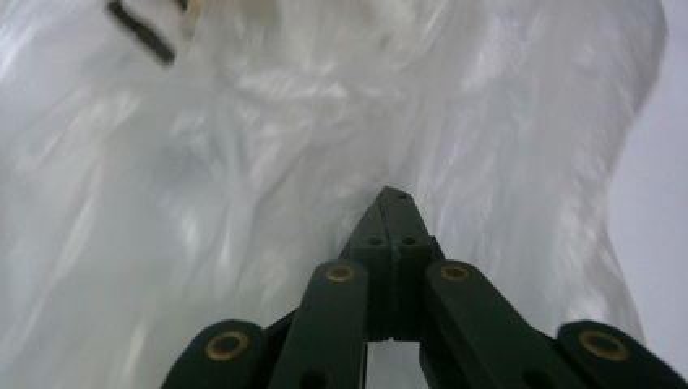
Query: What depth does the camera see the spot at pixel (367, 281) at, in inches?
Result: The camera is 2.7 in from the spot at pixel (367, 281).
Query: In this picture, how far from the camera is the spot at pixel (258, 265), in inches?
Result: The depth is 5.0 in.
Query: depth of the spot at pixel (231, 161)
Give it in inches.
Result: 5.6 in, roughly.
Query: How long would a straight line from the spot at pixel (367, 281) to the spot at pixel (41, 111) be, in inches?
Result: approx 6.0 in
